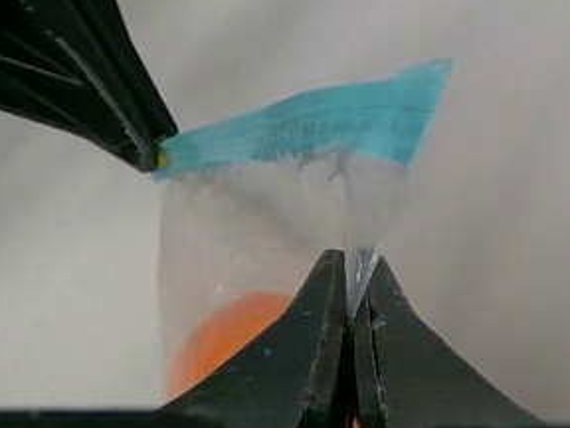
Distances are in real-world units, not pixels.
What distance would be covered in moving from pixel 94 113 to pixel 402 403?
22.6cm

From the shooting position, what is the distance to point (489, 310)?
34.1 cm

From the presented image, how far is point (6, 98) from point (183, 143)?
0.069 meters

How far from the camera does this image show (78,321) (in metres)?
0.443

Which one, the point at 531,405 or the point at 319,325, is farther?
the point at 531,405

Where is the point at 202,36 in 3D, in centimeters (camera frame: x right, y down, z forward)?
(-5.4, -11.8, 51.7)

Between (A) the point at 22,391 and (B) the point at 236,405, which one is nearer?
(B) the point at 236,405

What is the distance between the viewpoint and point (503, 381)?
12.75 inches

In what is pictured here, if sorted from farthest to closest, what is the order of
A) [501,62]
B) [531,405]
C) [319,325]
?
[501,62] > [531,405] > [319,325]

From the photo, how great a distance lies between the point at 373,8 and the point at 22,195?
0.253m

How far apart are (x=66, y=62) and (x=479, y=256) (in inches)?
7.80

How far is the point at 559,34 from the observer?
39.4cm

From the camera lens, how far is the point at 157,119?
0.938 ft

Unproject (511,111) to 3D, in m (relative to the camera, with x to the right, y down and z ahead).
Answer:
(0.116, -0.052, 0.385)

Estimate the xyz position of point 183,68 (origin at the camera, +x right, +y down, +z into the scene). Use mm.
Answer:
(-65, -95, 510)

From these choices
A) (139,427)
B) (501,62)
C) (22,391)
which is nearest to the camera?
(139,427)

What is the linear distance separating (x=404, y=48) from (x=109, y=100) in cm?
21.4

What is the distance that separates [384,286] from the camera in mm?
121

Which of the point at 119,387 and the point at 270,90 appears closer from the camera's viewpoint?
the point at 119,387

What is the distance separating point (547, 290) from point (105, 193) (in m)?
0.273

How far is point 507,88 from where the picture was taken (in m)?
0.392

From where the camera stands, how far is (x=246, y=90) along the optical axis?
1.561ft

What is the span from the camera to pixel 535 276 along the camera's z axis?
1.111 feet
